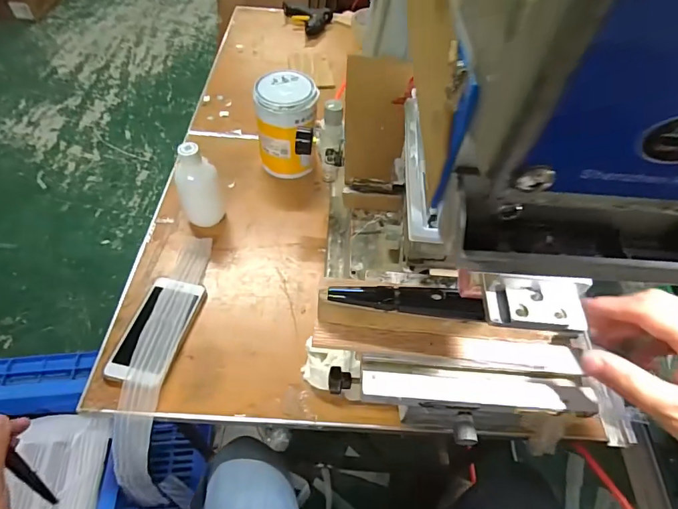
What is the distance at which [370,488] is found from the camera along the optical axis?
42.34 inches

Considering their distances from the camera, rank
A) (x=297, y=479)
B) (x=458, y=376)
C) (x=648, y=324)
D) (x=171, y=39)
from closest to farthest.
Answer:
(x=648, y=324)
(x=458, y=376)
(x=297, y=479)
(x=171, y=39)

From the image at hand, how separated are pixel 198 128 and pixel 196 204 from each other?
275 mm

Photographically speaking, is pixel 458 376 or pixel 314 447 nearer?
pixel 458 376

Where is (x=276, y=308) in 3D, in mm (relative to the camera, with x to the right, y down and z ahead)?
(-92, 79, 624)

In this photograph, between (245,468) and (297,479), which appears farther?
(297,479)

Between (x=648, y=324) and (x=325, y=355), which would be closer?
(x=648, y=324)

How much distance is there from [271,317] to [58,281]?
1070 millimetres

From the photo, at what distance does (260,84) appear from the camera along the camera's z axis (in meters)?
0.697

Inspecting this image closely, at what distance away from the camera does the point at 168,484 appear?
1041mm

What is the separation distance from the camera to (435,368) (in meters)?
0.358

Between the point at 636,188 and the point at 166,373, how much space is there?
553 mm

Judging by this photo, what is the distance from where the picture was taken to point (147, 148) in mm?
1845

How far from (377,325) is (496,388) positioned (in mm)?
112

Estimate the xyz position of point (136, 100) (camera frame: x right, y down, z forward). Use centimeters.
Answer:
(-96.2, -73.5, 202.3)

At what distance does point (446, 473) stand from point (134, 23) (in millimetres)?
2722

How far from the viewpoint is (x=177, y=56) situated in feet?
7.333

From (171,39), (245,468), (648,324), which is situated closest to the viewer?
(648,324)

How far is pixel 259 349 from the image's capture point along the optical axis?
58.6 cm

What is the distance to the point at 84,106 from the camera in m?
1.975

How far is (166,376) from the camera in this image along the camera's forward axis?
1.793ft

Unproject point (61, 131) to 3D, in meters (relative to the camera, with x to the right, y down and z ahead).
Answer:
(-1.234, -0.545, 1.887)

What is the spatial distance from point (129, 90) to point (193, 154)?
5.831ft
